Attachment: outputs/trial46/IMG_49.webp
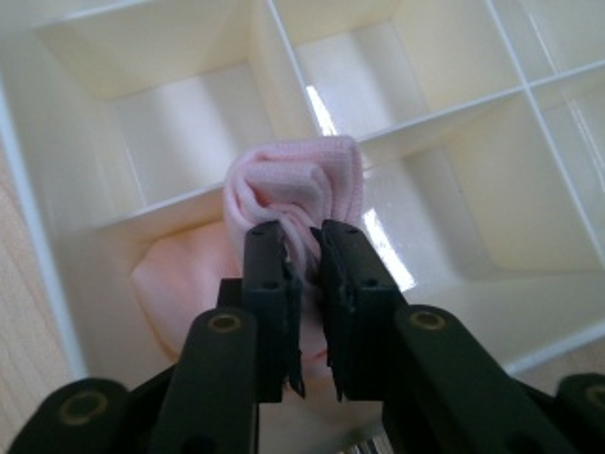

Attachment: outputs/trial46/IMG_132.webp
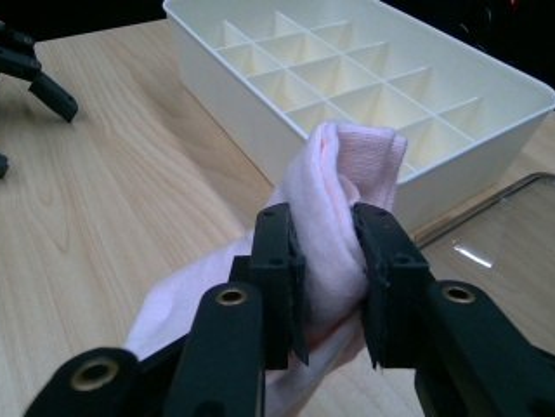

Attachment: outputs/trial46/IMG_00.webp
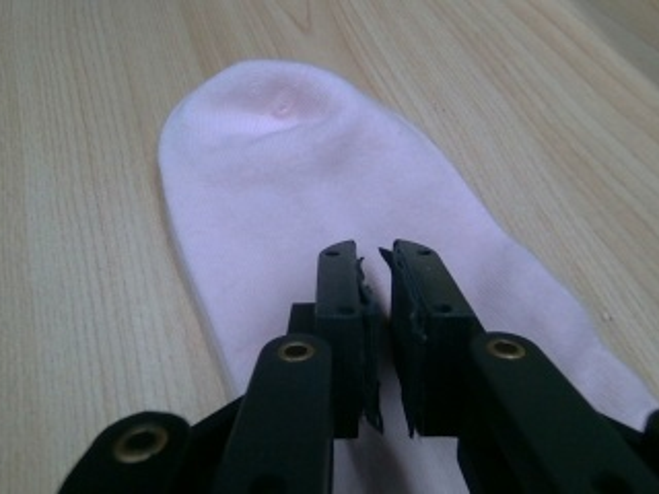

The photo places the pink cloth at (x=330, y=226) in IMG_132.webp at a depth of 3 in.
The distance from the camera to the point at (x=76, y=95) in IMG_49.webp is 5 in.
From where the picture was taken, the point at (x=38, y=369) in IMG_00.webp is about 4 in away.
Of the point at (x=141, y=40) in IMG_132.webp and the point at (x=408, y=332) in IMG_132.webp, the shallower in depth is the point at (x=408, y=332) in IMG_132.webp.
